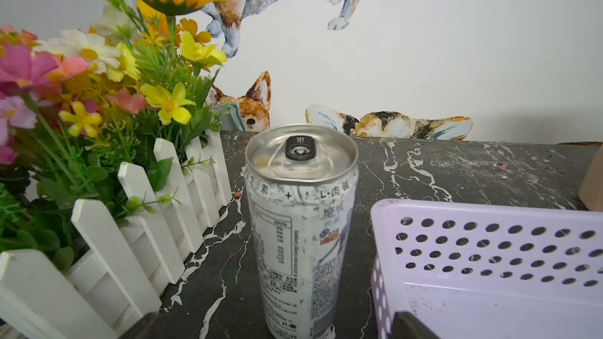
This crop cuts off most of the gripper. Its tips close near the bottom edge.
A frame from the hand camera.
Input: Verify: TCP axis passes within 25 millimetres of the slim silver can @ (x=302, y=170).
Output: no
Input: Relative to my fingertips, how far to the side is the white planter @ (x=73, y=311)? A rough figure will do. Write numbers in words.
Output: left: one hundred nineteen millimetres
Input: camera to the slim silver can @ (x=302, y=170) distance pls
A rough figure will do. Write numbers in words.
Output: one hundred six millimetres
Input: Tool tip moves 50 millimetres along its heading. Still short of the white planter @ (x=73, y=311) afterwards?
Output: no
